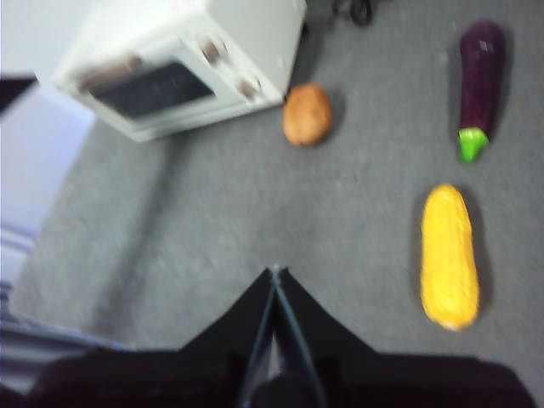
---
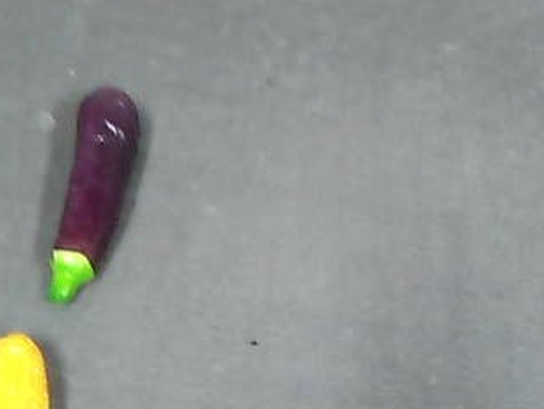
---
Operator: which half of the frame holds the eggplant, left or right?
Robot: Left
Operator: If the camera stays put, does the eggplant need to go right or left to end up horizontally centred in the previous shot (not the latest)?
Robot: Left
